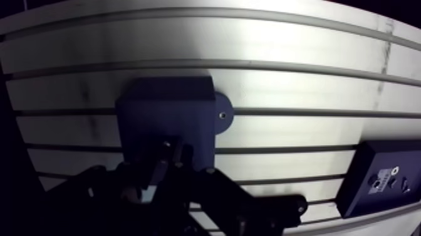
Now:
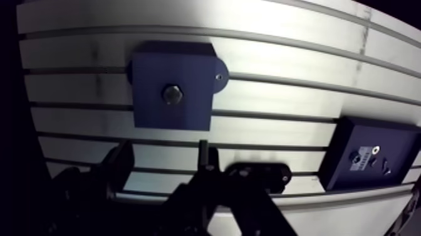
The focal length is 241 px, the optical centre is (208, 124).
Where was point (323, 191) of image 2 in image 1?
[340, 216]
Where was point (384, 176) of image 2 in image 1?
[403, 194]
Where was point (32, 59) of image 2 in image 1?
[21, 101]
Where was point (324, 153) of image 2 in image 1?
[342, 180]
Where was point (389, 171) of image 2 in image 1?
[409, 189]
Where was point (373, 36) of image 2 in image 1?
[396, 51]
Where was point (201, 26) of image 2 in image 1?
[198, 57]
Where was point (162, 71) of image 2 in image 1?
[154, 125]
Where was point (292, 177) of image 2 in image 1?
[308, 206]
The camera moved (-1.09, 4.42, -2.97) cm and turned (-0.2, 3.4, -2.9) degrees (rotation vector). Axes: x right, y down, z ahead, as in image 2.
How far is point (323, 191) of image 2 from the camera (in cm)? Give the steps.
Same point in image 1: (340, 216)
Lens distortion: too large to triangulate
Depth ≈ 38.9 cm
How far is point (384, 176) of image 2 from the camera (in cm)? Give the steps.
Same point in image 1: (403, 194)
Lens distortion: too large to triangulate
Depth ≈ 37.8 cm
